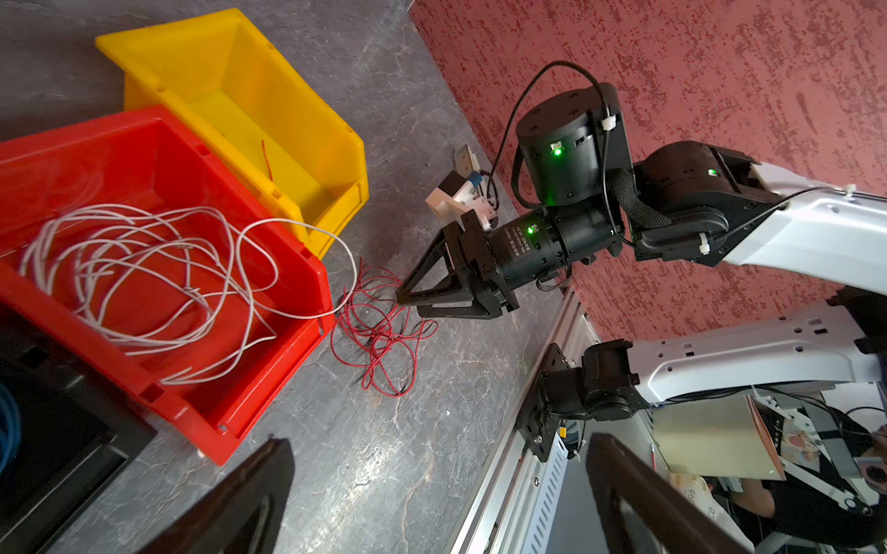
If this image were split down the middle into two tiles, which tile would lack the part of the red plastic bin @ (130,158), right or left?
right
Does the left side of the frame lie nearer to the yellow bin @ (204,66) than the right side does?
yes
